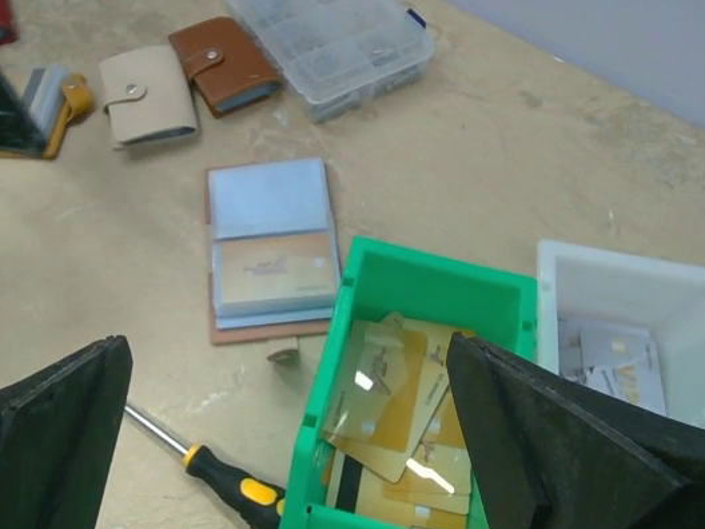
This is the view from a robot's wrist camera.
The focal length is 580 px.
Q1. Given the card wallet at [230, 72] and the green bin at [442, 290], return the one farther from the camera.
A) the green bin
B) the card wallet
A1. B)

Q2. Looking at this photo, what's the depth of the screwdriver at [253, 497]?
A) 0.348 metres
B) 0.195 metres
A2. A)

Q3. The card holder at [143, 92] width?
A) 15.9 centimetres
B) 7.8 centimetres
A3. B)

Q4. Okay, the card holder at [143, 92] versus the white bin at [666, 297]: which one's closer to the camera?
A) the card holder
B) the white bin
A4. B)

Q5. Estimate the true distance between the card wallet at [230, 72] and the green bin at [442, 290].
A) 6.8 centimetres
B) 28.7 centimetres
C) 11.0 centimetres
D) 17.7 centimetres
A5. B)

